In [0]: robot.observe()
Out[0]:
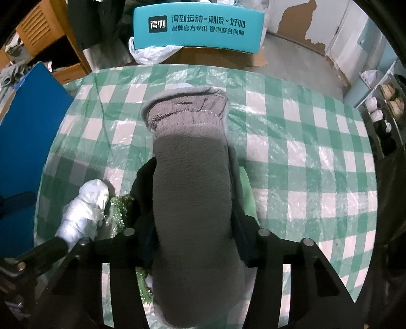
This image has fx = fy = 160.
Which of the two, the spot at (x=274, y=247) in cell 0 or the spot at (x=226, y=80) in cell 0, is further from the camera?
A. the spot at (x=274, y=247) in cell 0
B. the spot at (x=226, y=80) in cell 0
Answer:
B. the spot at (x=226, y=80) in cell 0
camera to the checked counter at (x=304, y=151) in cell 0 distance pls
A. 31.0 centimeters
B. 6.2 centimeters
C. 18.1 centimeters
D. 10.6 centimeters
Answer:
C. 18.1 centimeters
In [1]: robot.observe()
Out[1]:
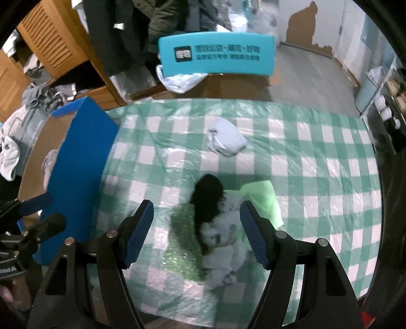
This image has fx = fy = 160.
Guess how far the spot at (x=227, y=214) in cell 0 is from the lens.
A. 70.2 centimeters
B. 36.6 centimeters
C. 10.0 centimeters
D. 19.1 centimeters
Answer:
C. 10.0 centimeters
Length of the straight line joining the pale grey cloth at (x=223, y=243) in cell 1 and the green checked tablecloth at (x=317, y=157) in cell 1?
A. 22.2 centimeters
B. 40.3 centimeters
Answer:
A. 22.2 centimeters
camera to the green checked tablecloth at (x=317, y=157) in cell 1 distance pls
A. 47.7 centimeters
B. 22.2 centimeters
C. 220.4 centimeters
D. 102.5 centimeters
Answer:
B. 22.2 centimeters
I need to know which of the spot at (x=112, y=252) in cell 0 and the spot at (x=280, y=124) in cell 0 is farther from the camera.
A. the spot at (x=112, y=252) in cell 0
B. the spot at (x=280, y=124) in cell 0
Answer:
B. the spot at (x=280, y=124) in cell 0
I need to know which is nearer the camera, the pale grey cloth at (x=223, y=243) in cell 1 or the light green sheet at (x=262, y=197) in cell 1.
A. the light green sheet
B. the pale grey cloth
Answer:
B. the pale grey cloth
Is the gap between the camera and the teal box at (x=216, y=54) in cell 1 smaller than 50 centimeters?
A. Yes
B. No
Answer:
A. Yes
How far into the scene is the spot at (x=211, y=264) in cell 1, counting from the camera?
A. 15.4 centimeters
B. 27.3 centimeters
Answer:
A. 15.4 centimeters
